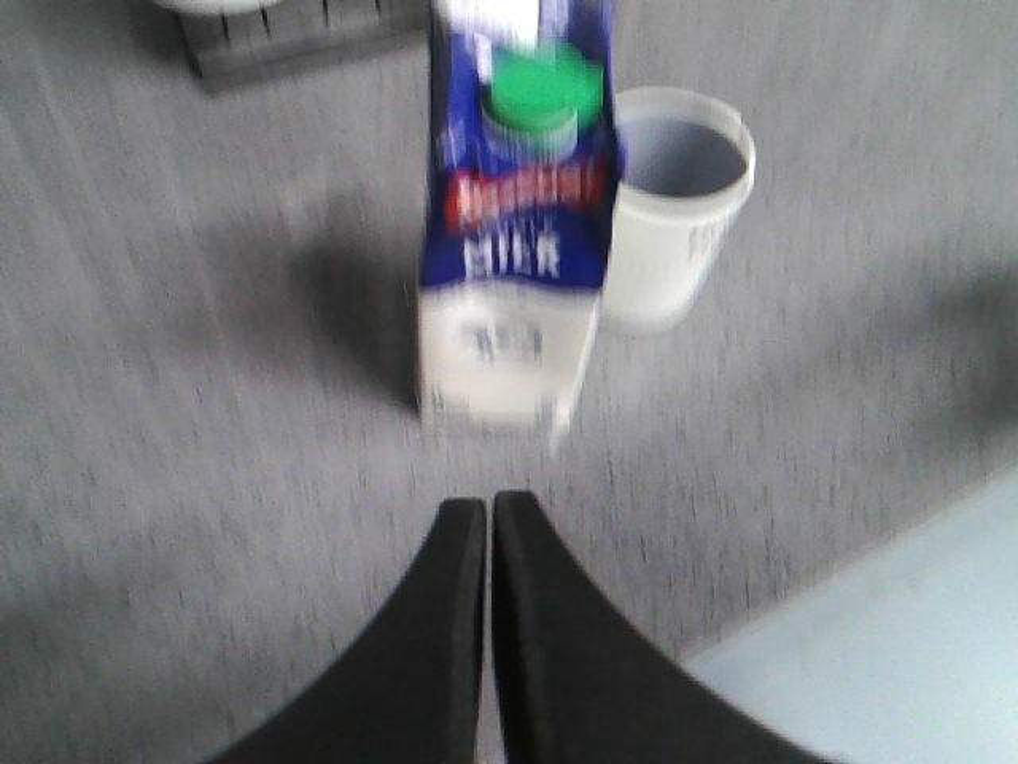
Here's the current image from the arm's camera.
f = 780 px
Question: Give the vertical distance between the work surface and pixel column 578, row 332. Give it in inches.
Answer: It's 3.2 in up.

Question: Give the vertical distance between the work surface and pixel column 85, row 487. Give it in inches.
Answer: Its height is 0.0 in.

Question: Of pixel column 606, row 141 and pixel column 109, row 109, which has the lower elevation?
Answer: It's pixel column 109, row 109.

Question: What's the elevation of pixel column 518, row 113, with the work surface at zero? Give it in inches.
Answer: It's 7.3 in up.

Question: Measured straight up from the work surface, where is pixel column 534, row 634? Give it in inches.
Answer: It's 10.4 in up.

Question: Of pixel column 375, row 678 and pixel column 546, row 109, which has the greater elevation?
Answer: Pixel column 375, row 678 is higher.

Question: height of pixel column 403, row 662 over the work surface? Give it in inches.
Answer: It's 10.5 in up.

